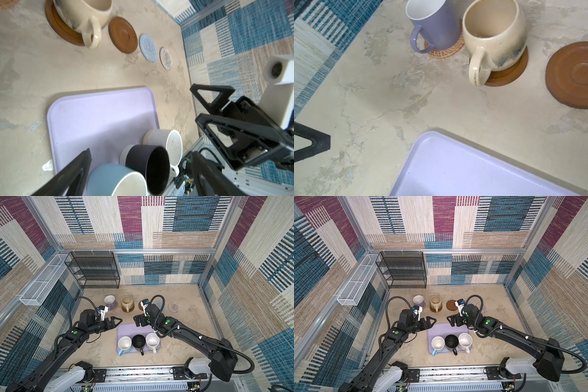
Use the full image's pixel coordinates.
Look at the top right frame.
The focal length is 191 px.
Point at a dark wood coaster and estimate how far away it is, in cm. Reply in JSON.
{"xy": [507, 75], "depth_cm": 33.3}
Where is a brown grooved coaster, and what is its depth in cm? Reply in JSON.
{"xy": [586, 74], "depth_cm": 29.6}
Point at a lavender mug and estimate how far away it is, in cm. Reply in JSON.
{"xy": [434, 18], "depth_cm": 34.0}
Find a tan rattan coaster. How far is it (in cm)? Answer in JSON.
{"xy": [446, 52], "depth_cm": 40.9}
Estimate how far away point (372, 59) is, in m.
0.49
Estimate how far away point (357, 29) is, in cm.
62.2
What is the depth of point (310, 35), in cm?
52.5
